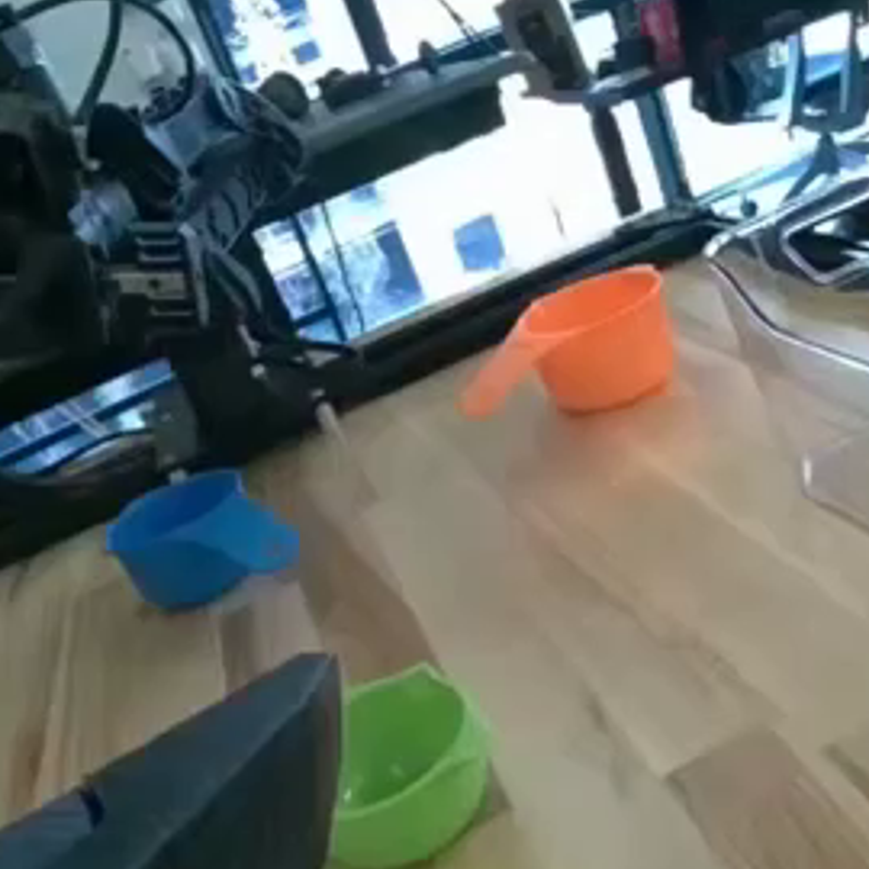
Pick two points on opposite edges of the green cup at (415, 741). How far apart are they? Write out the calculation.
Physical span ~ 6.7 cm
Opposite edges: (404, 864), (423, 669)
Span in pixels = sqrt((423 - 404)**2 + (864 - 669)**2) = 196 px
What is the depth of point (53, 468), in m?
0.81
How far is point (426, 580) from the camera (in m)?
0.49
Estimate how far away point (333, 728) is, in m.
0.10
